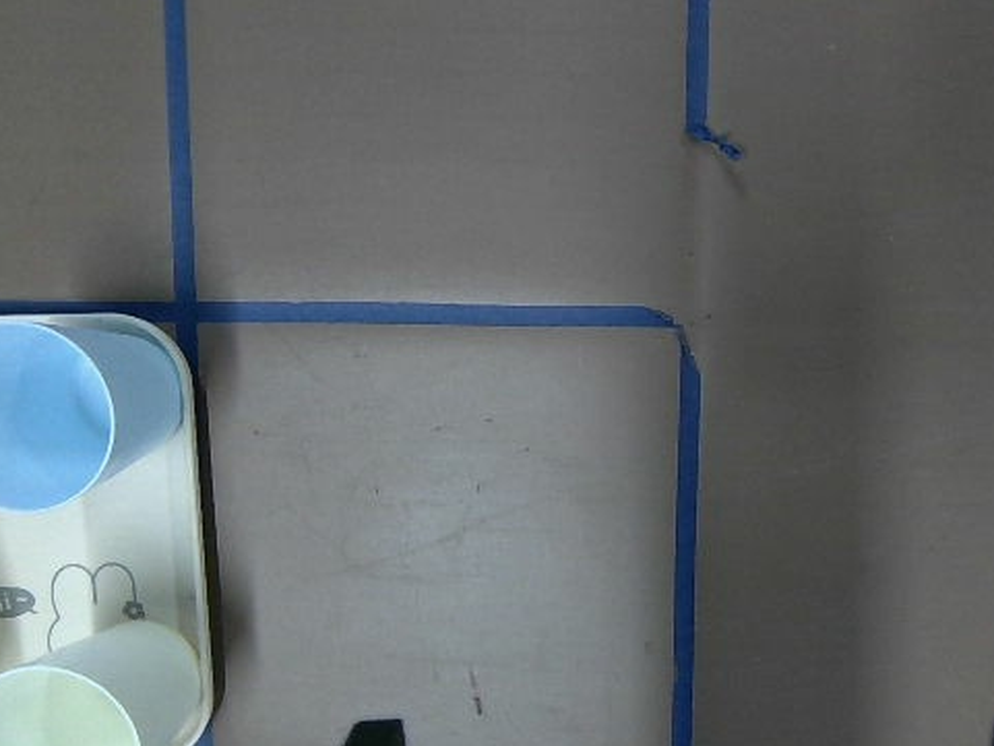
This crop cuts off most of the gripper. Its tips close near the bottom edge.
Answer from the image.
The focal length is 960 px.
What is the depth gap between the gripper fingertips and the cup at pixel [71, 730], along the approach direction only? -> Around 27.8 cm forward.
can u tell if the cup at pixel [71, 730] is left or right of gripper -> Hmm, left.
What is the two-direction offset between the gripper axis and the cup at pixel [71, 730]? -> It's 28.2 cm left and 13.5 cm down.
